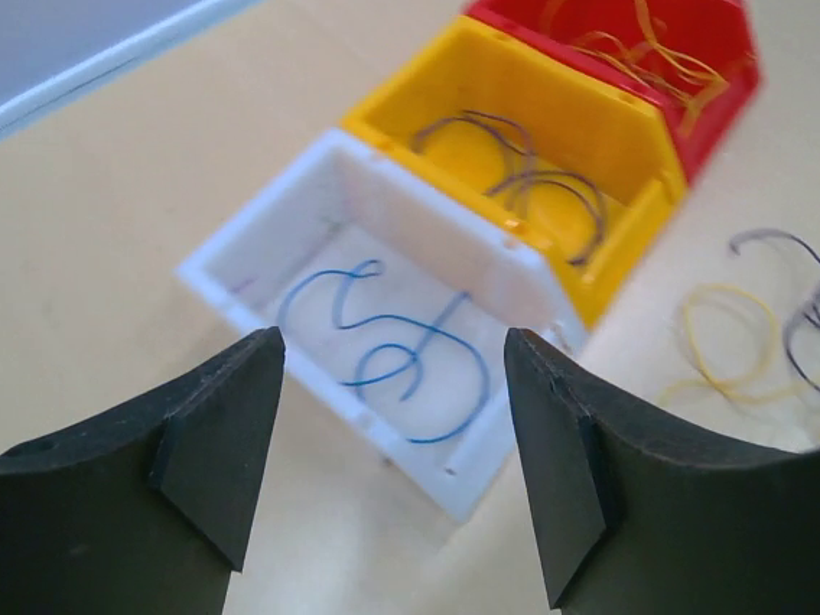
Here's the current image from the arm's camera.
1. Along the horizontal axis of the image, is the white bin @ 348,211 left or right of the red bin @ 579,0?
left
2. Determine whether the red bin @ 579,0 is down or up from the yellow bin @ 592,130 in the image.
up
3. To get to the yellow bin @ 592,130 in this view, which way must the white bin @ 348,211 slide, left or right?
right
